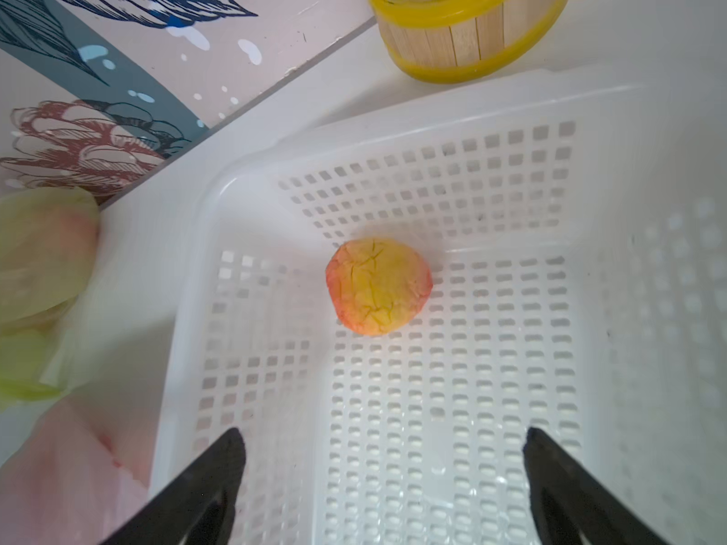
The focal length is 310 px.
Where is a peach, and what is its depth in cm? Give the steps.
Pixel: (377, 285)
Edge pixels: (331, 299), (429, 266)
Size in pixels = sqrt((429 - 331)**2 + (299 - 266)**2) = 103 px
Actual size ~ 6.7 cm
Distance from the camera = focal length * actual size / size in pixels = 310 * 6.7 / 103 = 20.2 cm
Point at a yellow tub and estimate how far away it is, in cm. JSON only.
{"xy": [462, 43], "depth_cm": 22.1}
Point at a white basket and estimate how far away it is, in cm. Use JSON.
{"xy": [212, 204], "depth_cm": 19.4}
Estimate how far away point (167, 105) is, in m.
0.384
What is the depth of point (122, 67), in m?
0.339
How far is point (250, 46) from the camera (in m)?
0.349
